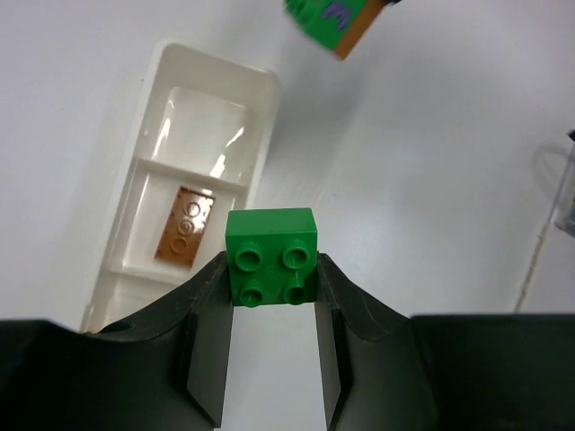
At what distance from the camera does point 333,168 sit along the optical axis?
347 millimetres

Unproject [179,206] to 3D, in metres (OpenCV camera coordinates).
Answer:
(-0.094, -0.008, 0.296)

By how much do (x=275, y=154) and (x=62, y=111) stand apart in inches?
7.16

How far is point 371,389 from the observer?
5.6cm

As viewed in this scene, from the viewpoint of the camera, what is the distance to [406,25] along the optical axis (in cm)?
38.1

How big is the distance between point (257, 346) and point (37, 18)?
333 mm

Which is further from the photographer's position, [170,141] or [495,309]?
[495,309]

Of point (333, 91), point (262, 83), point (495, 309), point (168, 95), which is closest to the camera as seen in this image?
point (262, 83)

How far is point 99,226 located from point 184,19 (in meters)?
0.20

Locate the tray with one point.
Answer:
(260,117)

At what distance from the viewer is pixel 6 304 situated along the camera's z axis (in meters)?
0.27

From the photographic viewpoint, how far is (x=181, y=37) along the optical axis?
12.49 inches

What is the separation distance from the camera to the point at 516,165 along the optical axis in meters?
0.41

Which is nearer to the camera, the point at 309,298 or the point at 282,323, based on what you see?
the point at 309,298

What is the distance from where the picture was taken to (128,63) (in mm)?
304

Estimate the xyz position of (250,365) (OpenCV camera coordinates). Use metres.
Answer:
(-0.036, 0.133, 0.313)

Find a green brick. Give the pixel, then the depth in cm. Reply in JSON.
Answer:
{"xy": [270, 251], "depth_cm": 12.0}

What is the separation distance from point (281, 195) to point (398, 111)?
157mm

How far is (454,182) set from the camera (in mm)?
382
